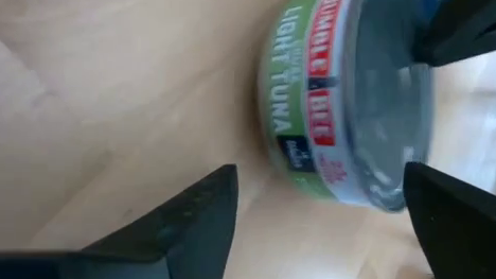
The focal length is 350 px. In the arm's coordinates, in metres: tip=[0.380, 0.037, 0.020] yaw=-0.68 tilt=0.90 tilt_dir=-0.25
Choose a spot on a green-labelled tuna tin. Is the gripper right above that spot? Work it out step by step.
Green-labelled tuna tin: pixel (347, 105)
Spot straight below the gripper: (250, 173)
Error right in the image ≈ 0.000 m
Error up in the image ≈ 0.025 m
Image right, in the arm's axes = (cos(yaw), sin(yaw)) = (cos(-0.68), sin(-0.68)) = (0.778, -0.629)
Image up, in the arm's axes = (-sin(yaw), cos(yaw)) = (0.629, 0.778)
Move = error right × image right + error up × image up = 0.000 × (0.778, -0.629) + 0.025 × (0.629, 0.778) = (0.016, 0.019) m
Goal = tip + move = (0.380, 0.037) + (0.016, 0.019) = (0.396, 0.056) m
Distance to move = √(0.016² + 0.019²) = 0.025 m
Lined up (within 0.02 m)? 0.025 ≥ 0.02, so no
